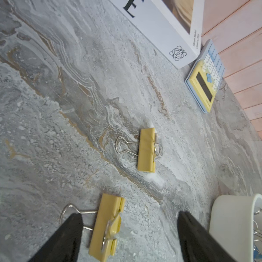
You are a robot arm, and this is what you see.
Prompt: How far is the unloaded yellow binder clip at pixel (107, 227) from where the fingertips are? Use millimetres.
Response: 50 mm

